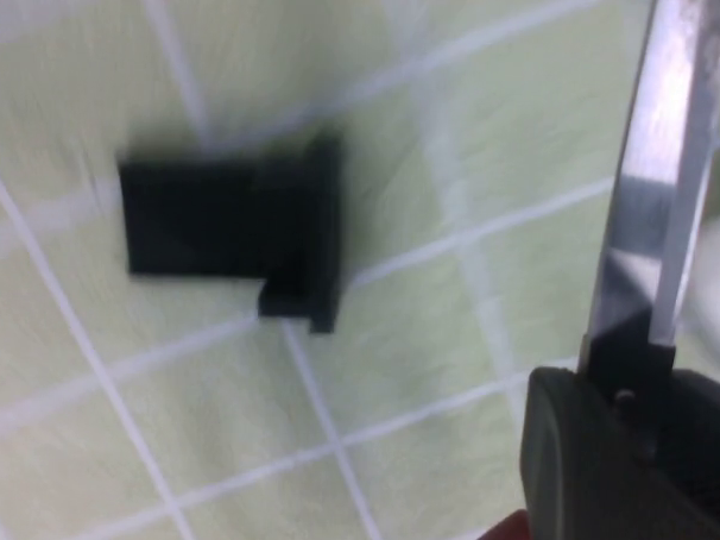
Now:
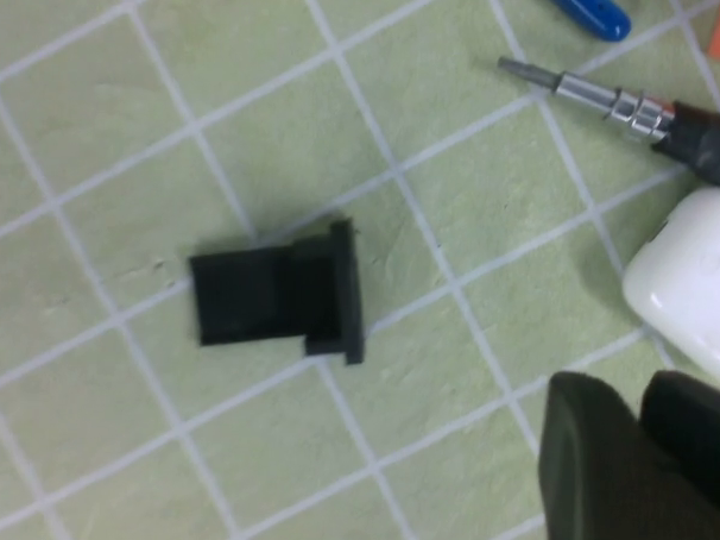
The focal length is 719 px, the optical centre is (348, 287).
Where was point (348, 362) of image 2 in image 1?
[313, 329]
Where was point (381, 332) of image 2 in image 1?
[363, 287]
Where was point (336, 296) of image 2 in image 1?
[308, 242]
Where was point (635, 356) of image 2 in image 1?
hidden
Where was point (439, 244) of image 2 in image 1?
[454, 180]
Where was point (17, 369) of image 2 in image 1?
out of view
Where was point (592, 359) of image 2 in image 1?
hidden
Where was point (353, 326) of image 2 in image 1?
[325, 286]
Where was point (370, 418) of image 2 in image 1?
[337, 386]
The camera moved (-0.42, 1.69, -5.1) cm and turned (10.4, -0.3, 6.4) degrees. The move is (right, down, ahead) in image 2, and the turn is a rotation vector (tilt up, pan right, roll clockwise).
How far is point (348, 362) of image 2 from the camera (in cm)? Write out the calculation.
Same point in image 1: (313, 329)
Lens distortion: small
With the camera's turn undone = (313, 329) rotated by (-10.4, 0.3, -6.4) degrees = (328, 466)
Parallax in y = 466 - 362 = 104 px
Pixels from centre = 466 - 287 = 179 px
Depth = (focal length * move down - pixels from centre * move ahead) / parallax = (719 * 1.69 - 179 * (-5.1)) / 104 = (1215.11 - (-912.9)) / 104 = 2128.01 / 104 = 20.5 cm
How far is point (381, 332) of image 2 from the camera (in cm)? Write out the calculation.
Same point in image 1: (363, 287)
Lens distortion: small
With the camera's turn undone = (363, 287) rotated by (-10.4, 0.3, -6.4) degrees = (374, 417)
Parallax in y = 417 - 332 = 85 px
Pixels from centre = 417 - 287 = 130 px
Depth = (focal length * move down - pixels from centre * move ahead) / parallax = (719 * 1.69 - 130 * (-5.1)) / 85 = (1215.11 - (-663)) / 85 = 1878.11 / 85 = 22.1 cm
